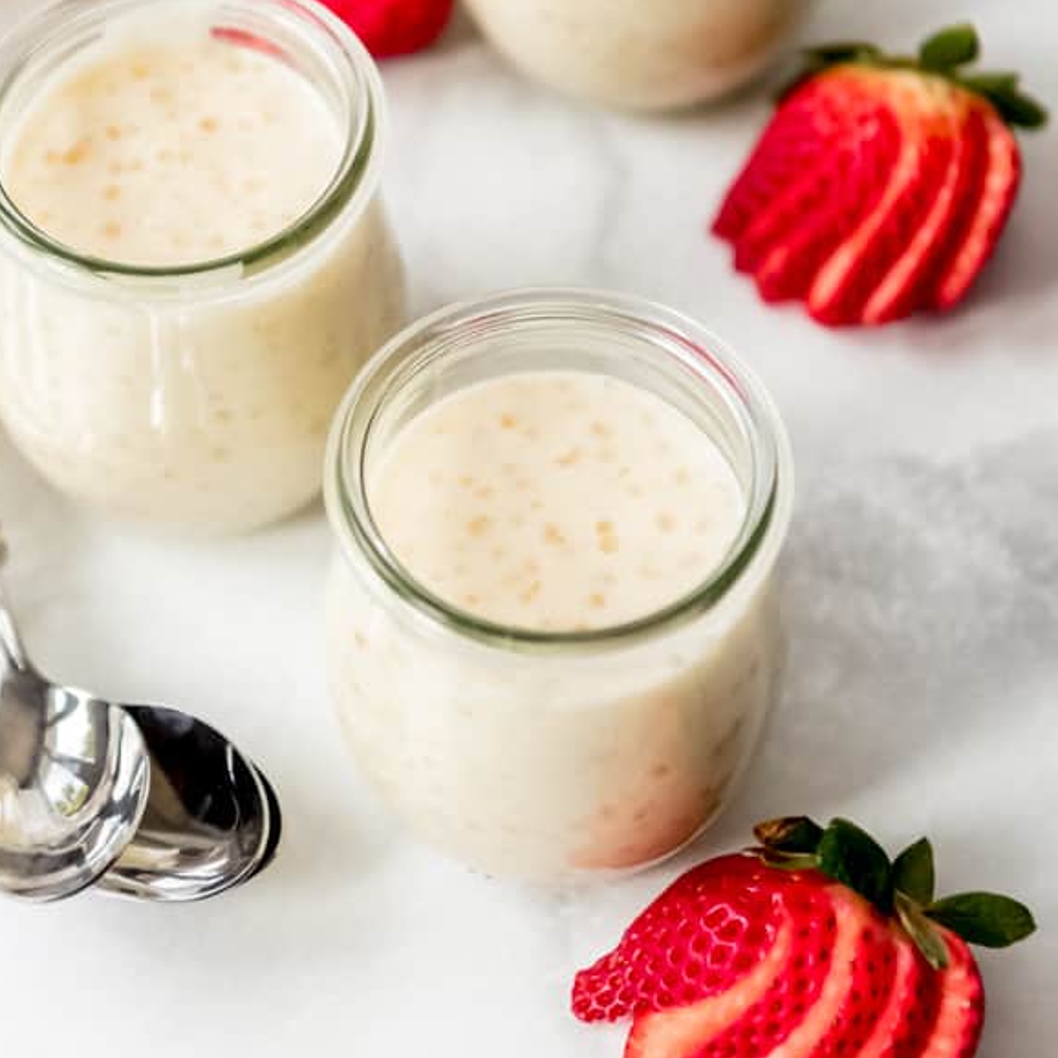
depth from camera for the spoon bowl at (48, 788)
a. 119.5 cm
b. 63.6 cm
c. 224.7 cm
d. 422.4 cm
b
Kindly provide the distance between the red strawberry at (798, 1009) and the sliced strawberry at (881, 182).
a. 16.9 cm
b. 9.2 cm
a
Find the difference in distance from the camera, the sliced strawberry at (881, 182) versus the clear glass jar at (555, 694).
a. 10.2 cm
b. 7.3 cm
a
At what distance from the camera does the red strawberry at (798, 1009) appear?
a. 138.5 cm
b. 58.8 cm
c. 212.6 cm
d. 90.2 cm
b
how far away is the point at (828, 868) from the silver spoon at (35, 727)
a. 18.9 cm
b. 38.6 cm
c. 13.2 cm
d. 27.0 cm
c
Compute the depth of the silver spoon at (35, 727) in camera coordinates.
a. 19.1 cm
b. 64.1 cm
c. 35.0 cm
b
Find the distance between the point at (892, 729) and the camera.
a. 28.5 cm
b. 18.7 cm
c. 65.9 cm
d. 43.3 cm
c
